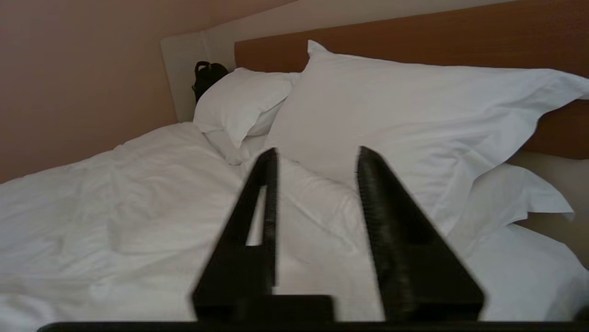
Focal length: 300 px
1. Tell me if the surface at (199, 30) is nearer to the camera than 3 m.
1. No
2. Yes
2.
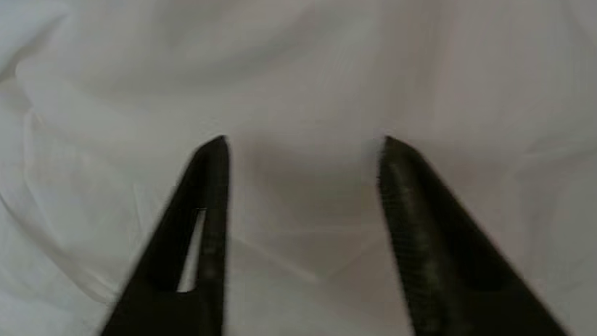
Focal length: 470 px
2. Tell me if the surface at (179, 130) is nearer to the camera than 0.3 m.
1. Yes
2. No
1.
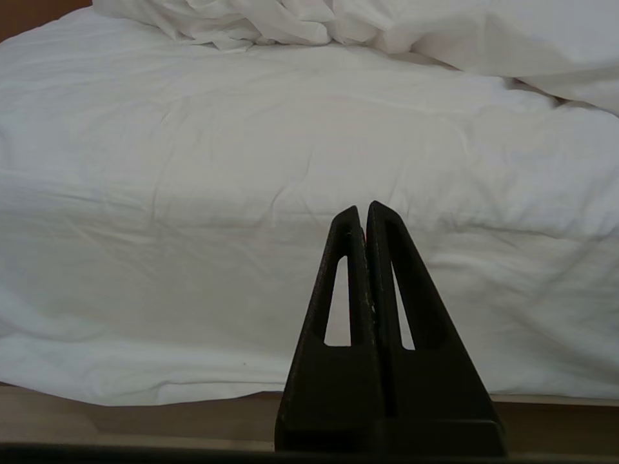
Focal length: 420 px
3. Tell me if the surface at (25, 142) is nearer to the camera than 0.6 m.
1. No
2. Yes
2.
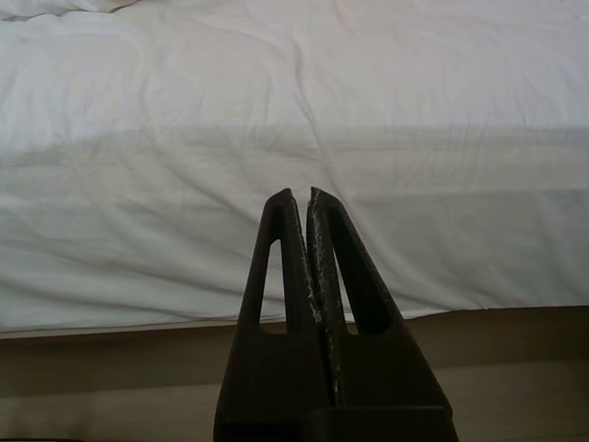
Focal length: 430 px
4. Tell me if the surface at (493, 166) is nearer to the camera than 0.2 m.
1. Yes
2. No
2.
